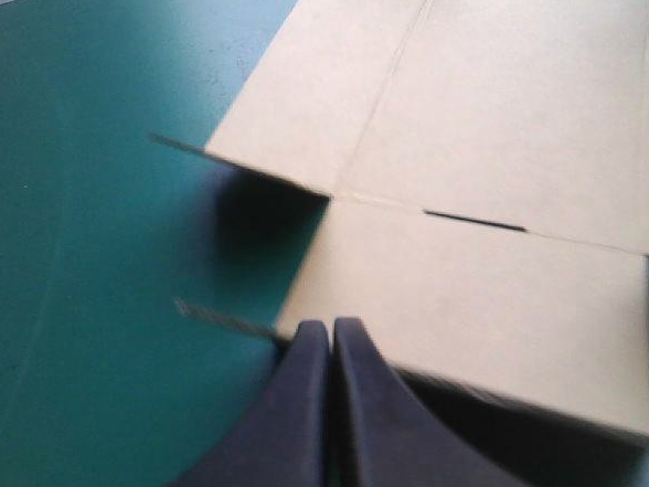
- nearest pick (the spot at pixel (151, 474), the spot at pixel (445, 469)): the spot at pixel (445, 469)
- 3D dist the spot at pixel (554, 409) to the spot at pixel (445, 469): 214 millimetres
- the spot at pixel (588, 420) camera range: 250 millimetres
- closer one (the spot at pixel (554, 409), the spot at pixel (83, 28)): the spot at pixel (554, 409)
- distance camera to the spot at pixel (528, 245): 311 millimetres
- the spot at pixel (623, 254) camera distance: 301 millimetres
- measured distance the spot at pixel (151, 474) to the spot at pixel (83, 28): 460 millimetres
